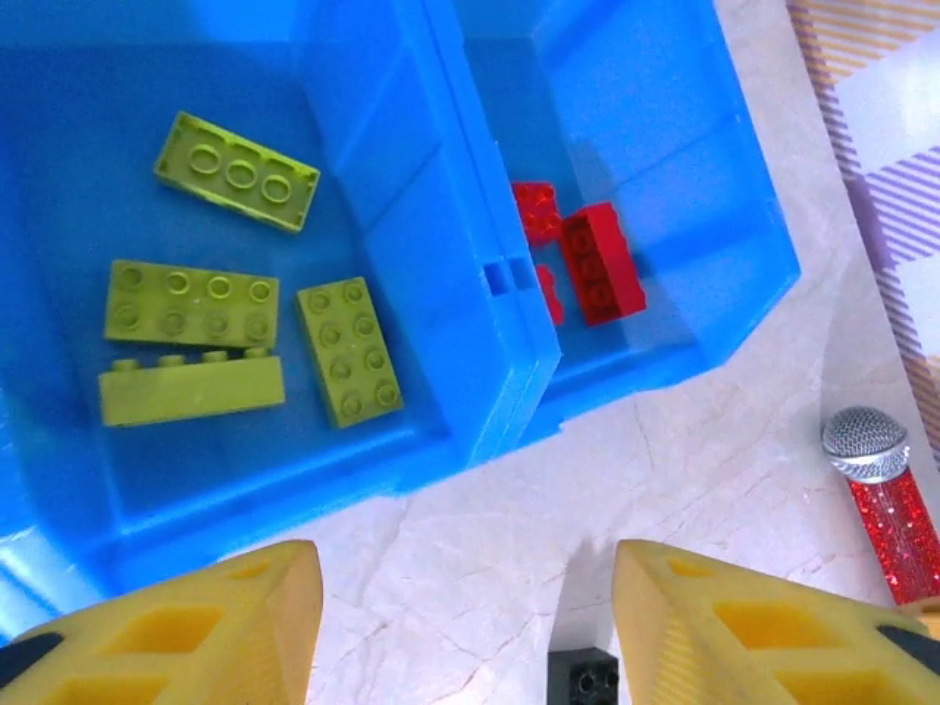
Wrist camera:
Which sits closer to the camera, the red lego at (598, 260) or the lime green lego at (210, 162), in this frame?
The lime green lego.
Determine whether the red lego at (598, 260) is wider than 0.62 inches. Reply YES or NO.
YES.
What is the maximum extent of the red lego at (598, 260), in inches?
2.5 inches.
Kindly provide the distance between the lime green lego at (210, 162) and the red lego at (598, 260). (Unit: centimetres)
20.1 centimetres.
